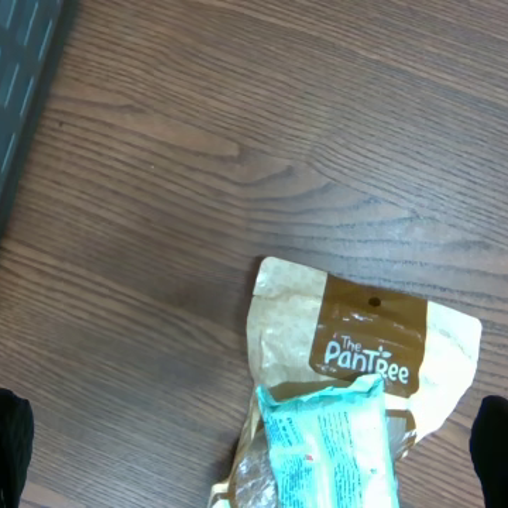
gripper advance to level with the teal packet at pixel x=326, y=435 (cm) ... 12.2
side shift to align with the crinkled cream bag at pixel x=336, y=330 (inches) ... right: 2.2
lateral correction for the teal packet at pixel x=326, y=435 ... right
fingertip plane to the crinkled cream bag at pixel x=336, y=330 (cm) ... 16.3
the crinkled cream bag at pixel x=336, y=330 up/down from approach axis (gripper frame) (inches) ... down: 3.7
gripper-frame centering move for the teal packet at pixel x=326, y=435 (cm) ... right: 4.7 and down: 13.9
